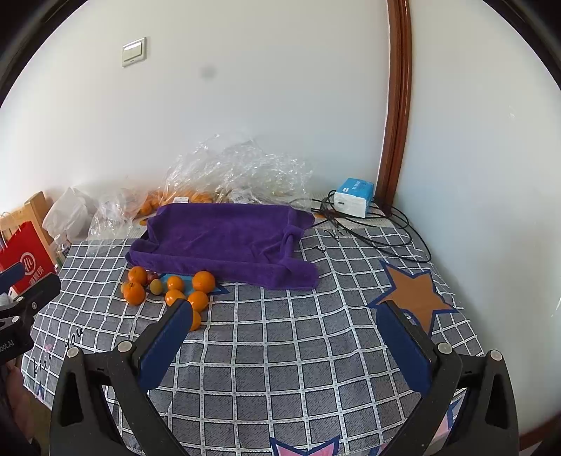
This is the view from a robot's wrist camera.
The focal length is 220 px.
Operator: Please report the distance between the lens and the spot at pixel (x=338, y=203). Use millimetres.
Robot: 551 millimetres
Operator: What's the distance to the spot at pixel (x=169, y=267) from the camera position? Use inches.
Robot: 14.1 inches
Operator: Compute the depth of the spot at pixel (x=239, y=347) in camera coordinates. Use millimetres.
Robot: 264 millimetres
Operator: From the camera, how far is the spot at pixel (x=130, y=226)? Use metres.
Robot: 0.435 metres
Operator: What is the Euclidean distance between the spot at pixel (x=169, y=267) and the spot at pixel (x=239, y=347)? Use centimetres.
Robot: 20.2 centimetres
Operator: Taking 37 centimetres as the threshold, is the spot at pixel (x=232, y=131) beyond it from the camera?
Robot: yes
